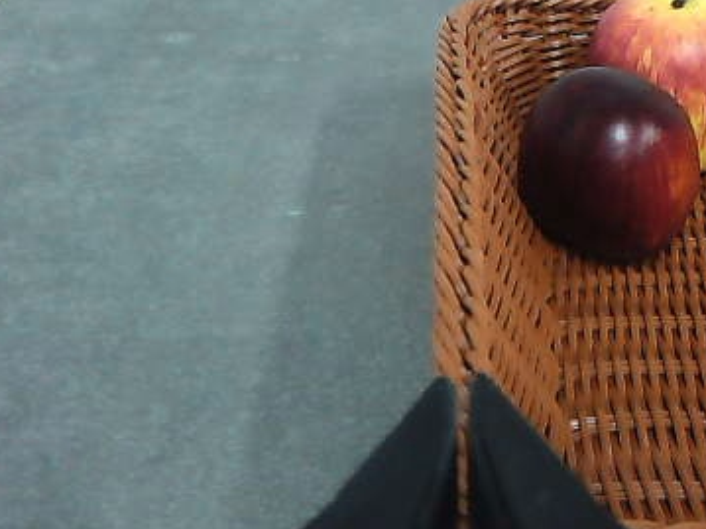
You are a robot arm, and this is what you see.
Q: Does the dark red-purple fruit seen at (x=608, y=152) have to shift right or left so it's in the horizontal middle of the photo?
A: left
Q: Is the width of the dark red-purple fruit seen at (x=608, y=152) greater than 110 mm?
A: Nope
